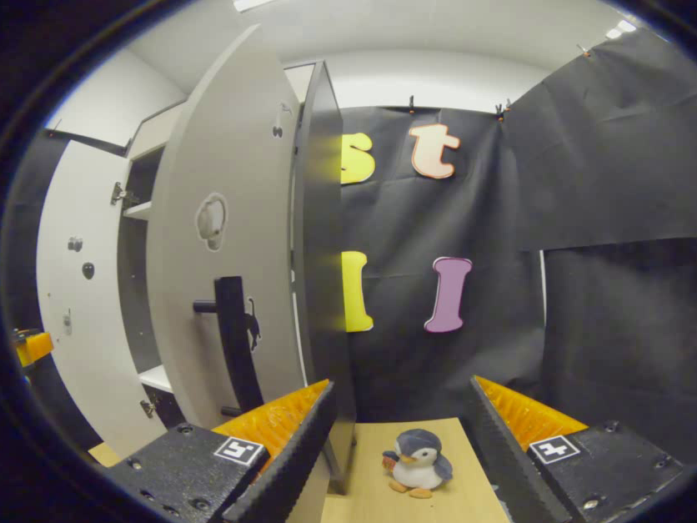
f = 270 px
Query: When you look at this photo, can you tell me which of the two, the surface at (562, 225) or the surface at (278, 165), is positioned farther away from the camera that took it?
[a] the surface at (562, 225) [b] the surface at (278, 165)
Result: [a]
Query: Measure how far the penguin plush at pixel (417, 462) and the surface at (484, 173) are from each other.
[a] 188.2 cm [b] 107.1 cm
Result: [b]
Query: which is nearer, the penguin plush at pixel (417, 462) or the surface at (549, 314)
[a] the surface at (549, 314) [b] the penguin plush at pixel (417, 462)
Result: [b]
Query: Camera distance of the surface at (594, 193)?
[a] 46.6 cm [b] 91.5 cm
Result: [a]
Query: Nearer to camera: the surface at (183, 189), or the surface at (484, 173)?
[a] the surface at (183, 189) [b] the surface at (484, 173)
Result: [a]
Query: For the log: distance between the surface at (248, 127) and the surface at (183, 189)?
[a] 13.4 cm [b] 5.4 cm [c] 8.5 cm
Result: [a]
